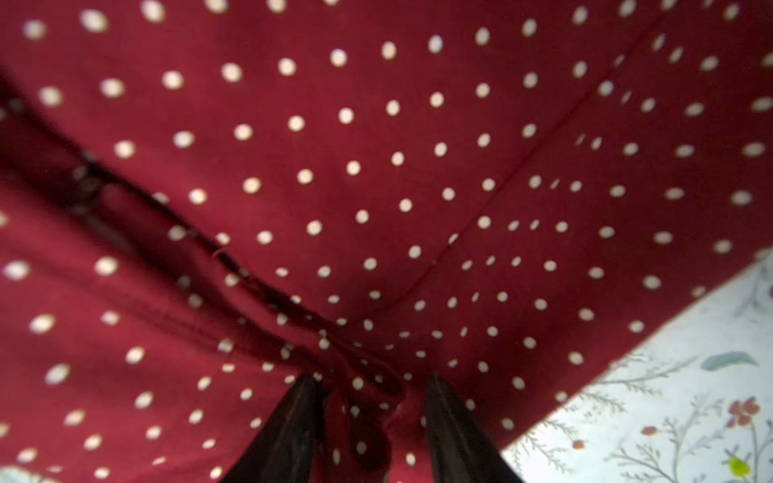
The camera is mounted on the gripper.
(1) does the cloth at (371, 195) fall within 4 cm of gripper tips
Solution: Nope
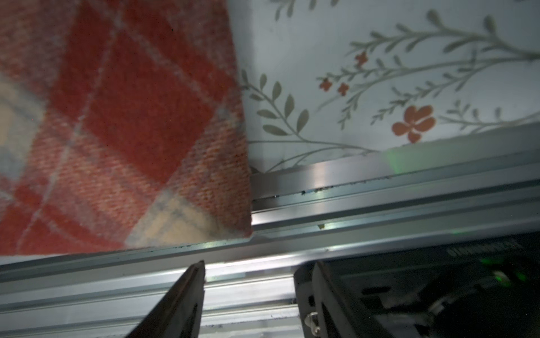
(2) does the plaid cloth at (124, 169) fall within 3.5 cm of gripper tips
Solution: Nope
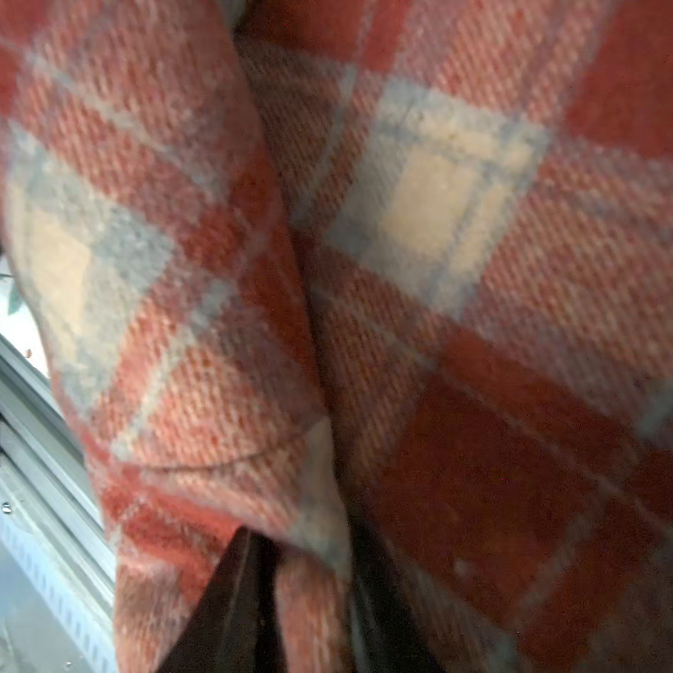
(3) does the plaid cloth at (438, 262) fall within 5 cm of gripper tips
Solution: Nope
